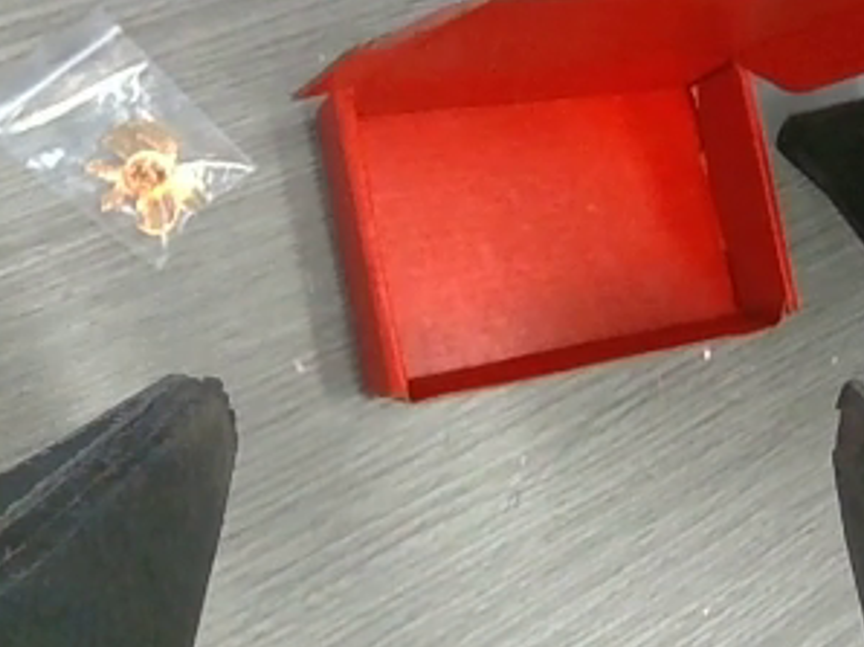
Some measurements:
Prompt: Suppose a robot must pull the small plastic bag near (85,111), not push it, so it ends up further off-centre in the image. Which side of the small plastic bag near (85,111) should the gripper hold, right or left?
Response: left

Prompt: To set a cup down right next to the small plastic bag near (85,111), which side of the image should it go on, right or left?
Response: left

